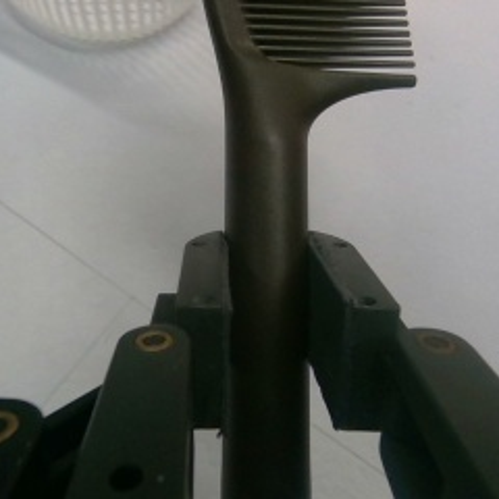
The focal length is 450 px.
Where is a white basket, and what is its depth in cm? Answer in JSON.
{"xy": [82, 21], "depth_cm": 24.0}
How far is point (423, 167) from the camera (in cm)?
22.9
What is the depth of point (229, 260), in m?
0.09
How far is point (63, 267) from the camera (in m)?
0.20
